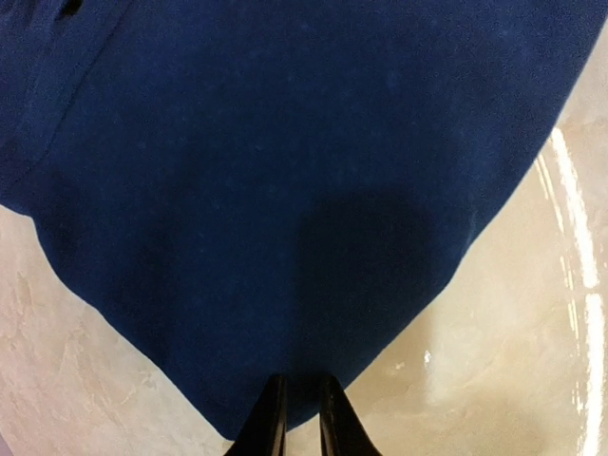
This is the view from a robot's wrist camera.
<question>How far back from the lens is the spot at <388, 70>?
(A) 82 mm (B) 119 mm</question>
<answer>(A)</answer>
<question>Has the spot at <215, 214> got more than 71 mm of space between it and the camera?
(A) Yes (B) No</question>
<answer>(A)</answer>
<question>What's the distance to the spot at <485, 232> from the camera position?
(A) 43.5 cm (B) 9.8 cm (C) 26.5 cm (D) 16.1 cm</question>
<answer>(B)</answer>
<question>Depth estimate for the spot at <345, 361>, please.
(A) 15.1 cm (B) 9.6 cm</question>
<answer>(B)</answer>
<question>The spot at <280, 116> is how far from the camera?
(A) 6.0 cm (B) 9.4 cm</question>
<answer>(B)</answer>
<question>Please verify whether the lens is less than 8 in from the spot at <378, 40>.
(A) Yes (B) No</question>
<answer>(A)</answer>
